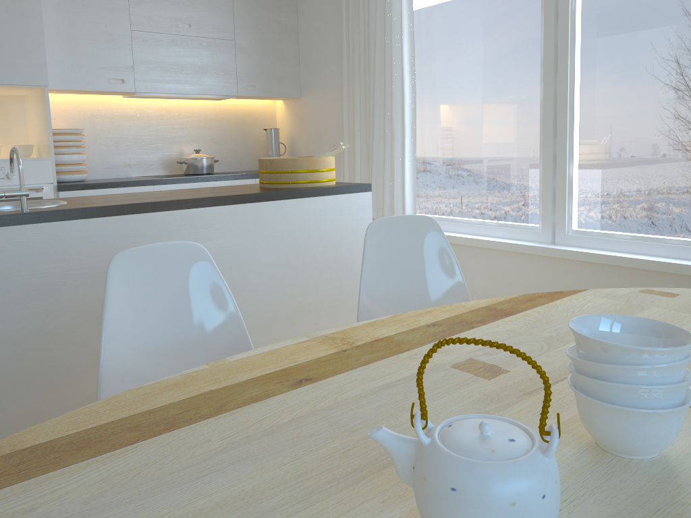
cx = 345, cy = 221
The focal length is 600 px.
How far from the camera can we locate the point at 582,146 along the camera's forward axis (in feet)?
10.6

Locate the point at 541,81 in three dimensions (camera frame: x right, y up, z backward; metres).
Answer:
(1.11, 0.79, -3.37)

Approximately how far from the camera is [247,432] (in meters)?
0.86

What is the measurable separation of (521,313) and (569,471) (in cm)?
70

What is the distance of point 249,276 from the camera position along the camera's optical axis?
8.24 feet

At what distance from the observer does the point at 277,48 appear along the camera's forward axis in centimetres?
483

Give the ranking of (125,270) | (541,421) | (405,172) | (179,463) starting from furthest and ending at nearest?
(405,172), (125,270), (179,463), (541,421)

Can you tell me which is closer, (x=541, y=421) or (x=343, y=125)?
(x=541, y=421)

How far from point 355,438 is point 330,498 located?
15 centimetres

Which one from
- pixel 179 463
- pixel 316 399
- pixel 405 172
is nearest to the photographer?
pixel 179 463

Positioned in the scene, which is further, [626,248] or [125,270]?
[626,248]

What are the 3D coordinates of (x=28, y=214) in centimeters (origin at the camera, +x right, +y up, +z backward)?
(-104, 2, -196)

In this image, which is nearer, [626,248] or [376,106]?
[626,248]

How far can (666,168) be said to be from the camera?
2914 millimetres

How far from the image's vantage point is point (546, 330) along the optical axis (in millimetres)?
1286

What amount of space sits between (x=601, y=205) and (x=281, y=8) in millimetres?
2986

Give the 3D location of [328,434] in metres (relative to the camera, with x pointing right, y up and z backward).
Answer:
(-0.02, -0.30, -0.85)

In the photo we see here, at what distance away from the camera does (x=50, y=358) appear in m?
2.03

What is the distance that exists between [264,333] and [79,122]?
102 inches

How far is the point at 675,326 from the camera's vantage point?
0.80 metres

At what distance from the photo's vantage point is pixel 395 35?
4000 mm

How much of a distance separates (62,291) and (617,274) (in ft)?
8.44

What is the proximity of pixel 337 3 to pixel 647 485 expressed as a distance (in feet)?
14.2
